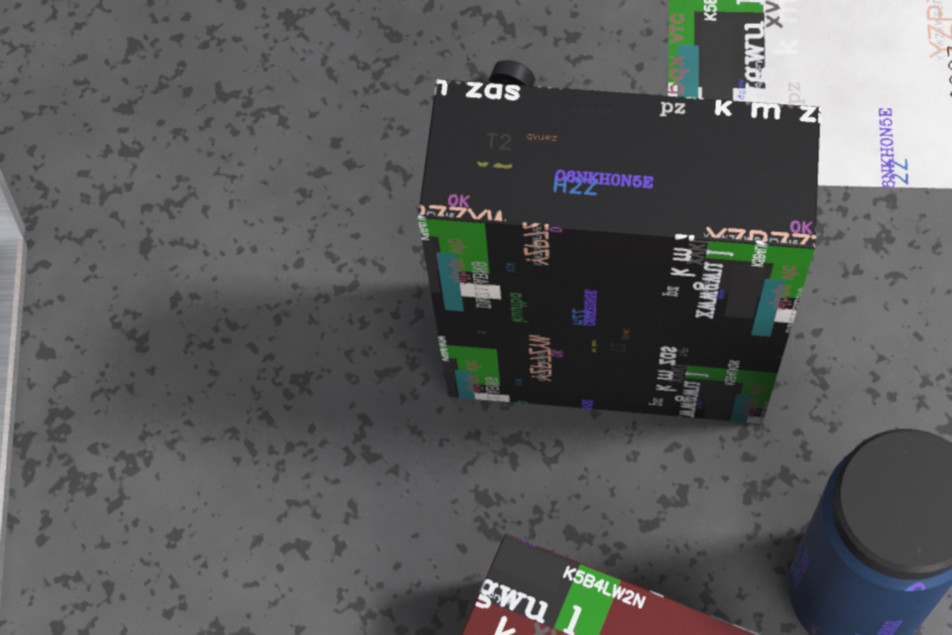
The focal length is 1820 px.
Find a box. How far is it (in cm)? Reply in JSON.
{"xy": [617, 246], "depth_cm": 71.4}
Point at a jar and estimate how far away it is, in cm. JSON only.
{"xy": [878, 539], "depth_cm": 70.7}
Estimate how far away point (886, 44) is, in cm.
96.1
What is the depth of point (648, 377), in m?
0.84
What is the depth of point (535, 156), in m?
0.72
